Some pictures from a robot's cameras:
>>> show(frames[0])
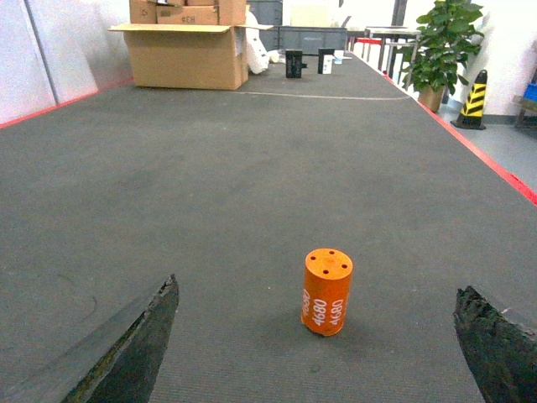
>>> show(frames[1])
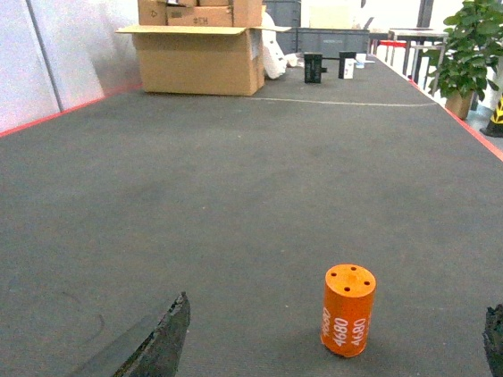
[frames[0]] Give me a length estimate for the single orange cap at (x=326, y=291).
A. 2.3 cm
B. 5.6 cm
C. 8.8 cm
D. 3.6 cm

C

